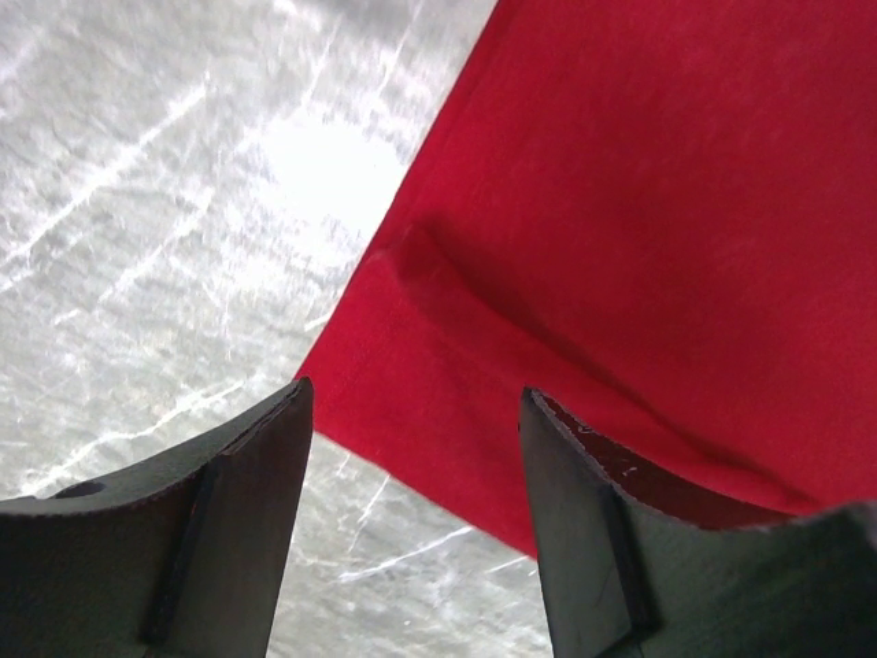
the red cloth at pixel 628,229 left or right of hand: right
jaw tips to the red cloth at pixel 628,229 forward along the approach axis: 7.4 cm
